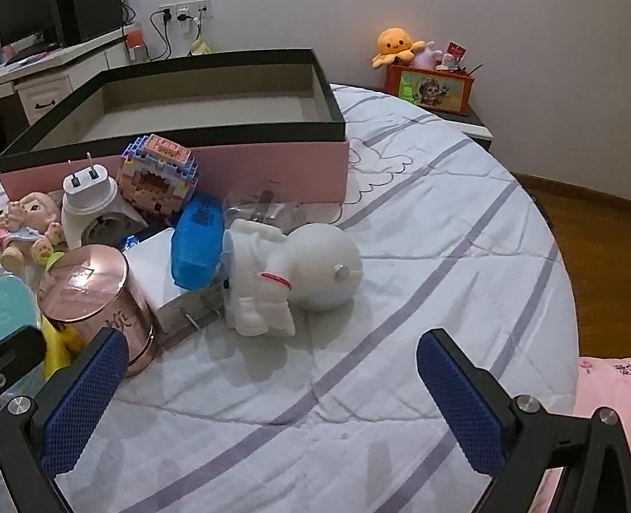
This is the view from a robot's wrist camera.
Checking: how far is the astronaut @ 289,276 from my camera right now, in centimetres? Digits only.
14.0
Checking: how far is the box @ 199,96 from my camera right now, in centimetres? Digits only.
38.4
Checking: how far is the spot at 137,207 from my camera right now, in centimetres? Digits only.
20.0
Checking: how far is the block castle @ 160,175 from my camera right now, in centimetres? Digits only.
18.8
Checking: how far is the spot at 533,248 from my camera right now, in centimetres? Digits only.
21.1
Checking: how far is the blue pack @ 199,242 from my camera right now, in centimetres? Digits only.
15.5
